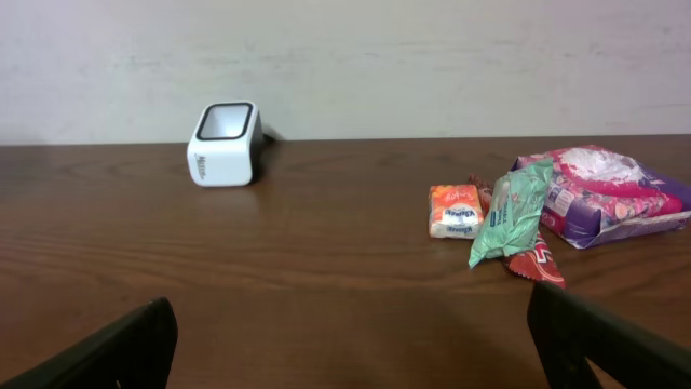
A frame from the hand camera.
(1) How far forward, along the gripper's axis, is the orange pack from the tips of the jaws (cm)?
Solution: Approximately 24.9 cm.
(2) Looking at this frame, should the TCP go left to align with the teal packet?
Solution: No.
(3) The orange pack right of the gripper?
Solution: Yes.
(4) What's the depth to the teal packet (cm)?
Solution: Approximately 31.3 cm.
